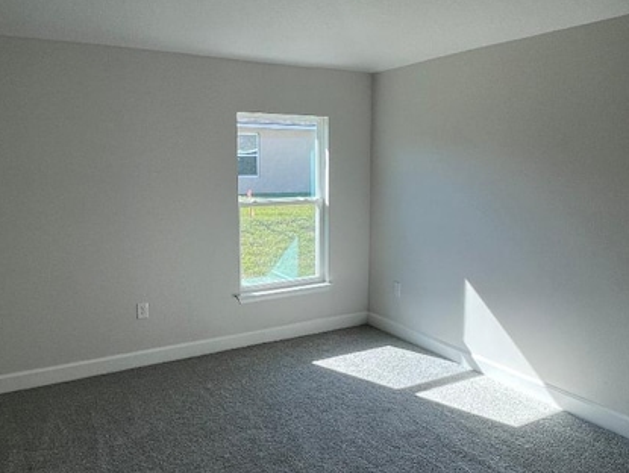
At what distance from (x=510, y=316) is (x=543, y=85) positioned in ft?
4.81

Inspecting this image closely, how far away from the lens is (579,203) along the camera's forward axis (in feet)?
9.67

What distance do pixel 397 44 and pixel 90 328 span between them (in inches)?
112

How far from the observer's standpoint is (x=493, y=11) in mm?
2647

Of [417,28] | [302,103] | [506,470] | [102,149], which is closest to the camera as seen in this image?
[506,470]

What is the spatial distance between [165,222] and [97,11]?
5.05ft

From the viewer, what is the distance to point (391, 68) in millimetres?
4233

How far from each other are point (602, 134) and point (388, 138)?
1838 mm

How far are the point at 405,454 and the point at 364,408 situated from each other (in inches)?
20.7

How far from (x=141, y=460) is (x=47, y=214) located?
1.72m

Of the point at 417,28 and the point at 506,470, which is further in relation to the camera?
the point at 417,28

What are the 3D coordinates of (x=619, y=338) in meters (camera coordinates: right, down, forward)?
(1.66, 0.56, 2.81)

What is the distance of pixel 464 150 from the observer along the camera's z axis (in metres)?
3.64

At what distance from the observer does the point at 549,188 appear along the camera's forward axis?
3107mm

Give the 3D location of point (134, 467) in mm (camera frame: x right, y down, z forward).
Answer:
(-879, 1127, 2537)

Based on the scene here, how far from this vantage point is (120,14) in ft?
8.90

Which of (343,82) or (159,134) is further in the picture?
(343,82)

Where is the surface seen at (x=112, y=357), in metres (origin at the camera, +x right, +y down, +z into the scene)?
(-1.43, 0.86, 3.69)

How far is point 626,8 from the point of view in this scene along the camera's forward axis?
8.32 ft

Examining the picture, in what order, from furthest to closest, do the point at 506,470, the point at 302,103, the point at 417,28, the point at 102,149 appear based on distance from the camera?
1. the point at 302,103
2. the point at 102,149
3. the point at 417,28
4. the point at 506,470

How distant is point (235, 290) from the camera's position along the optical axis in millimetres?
4121

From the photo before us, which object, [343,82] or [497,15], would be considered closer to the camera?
[497,15]

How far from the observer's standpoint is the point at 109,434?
285 cm
